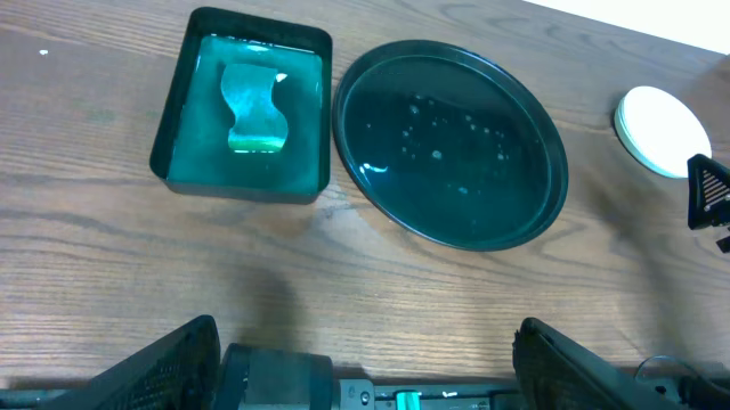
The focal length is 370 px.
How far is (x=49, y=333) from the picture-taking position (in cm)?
32.3

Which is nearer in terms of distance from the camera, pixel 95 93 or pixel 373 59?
pixel 95 93

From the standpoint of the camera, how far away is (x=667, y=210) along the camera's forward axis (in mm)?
604

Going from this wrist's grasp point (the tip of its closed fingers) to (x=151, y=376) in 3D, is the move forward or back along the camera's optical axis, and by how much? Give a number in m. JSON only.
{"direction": "back", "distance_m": 0.029}

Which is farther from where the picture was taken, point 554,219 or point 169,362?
point 554,219

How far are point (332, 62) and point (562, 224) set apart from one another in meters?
0.415

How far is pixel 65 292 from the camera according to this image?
1.111 feet

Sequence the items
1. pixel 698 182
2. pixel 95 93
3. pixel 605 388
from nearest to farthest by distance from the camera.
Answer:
pixel 605 388
pixel 698 182
pixel 95 93

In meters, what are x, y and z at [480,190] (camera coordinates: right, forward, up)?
(0.155, 0.513, 0.020)

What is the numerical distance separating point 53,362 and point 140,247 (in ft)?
0.381

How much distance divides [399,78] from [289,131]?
203 mm

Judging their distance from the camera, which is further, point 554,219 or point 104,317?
point 554,219

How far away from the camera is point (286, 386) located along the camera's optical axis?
0.665 feet

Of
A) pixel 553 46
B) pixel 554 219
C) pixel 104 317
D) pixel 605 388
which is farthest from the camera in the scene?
pixel 553 46

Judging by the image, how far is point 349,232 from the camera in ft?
1.446

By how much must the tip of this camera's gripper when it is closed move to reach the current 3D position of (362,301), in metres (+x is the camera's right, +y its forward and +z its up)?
(-0.006, 0.313, -0.072)

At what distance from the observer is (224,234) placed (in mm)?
401

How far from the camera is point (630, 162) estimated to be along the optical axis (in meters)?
0.634

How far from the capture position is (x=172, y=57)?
0.485 metres

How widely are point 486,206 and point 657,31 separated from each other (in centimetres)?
75.1

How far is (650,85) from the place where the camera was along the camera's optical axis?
2.491ft

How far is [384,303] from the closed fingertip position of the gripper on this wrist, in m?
0.329

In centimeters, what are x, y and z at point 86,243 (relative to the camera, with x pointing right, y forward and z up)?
(-27.8, 36.1, -3.7)

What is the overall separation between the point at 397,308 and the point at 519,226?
212 mm

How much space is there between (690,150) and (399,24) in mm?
567

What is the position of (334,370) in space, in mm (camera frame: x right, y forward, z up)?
(-34, 371, -166)

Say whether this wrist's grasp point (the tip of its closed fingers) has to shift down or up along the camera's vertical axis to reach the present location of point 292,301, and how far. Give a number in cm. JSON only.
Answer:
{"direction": "down", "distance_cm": 6.7}
